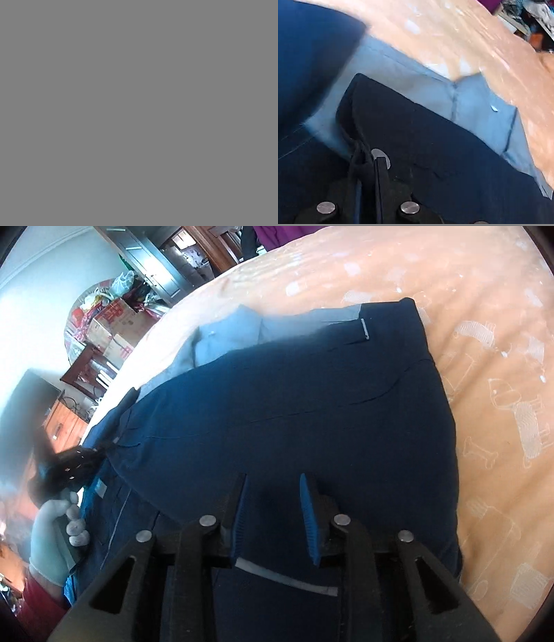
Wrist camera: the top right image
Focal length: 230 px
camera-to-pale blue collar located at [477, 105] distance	12.0in
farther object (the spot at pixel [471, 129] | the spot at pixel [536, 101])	The spot at pixel [536, 101]
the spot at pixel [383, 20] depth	11.6in
